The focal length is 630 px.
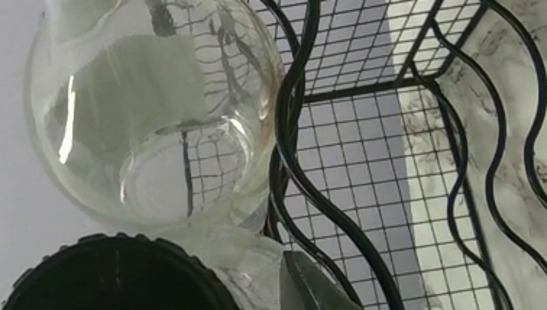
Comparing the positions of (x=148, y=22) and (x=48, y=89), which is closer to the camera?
(x=148, y=22)

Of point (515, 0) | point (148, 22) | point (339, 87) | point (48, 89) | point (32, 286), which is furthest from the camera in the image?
point (339, 87)

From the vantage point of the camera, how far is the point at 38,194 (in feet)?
1.539

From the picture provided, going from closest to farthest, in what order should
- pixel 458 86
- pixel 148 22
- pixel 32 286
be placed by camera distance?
pixel 32 286 < pixel 148 22 < pixel 458 86

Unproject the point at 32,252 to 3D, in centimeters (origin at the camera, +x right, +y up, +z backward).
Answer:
(-18.8, -7.6, -47.0)

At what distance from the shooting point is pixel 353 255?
0.484 metres

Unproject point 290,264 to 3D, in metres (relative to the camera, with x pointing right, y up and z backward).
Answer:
(0.003, -0.023, -0.134)

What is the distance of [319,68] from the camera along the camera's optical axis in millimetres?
476

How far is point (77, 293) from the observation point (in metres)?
0.062

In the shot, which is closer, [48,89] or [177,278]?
[177,278]

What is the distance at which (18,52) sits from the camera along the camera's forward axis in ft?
1.521

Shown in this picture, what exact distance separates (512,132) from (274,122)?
143 millimetres

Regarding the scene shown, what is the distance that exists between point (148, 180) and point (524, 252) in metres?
0.170

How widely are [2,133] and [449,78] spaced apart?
323 millimetres

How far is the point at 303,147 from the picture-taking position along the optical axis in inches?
19.18

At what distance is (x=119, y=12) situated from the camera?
148 mm

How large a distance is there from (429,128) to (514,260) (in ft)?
0.351

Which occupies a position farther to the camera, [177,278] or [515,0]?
[515,0]

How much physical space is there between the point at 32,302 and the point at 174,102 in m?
0.115

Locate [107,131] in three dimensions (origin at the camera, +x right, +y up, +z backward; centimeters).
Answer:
(-4.7, 0.7, -17.5)

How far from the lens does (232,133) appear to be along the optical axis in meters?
0.187

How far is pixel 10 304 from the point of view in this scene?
0.063m

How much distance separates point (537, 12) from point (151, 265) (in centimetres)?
24.1
